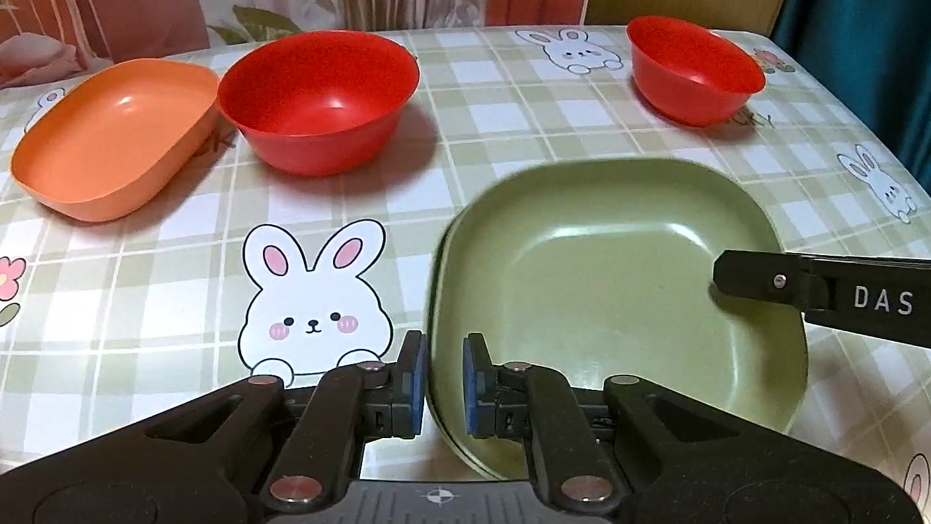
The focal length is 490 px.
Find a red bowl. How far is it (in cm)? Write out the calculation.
Location: (316, 102)
Opposite edges: (239, 129), (418, 69)
Size in pixels = sqrt((418 - 239)^2 + (129 - 69)^2) = 189 px
True size: about 11.3 cm
Distance from the camera = focal length * true size / size in pixels = 490 * 11.3 / 189 = 29.3 cm
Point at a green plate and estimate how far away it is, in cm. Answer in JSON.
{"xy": [580, 267], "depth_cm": 20.4}
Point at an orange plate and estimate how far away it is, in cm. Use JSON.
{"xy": [113, 141], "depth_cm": 29.7}
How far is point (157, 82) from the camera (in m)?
0.327
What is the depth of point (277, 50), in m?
0.294
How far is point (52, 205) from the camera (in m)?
0.227
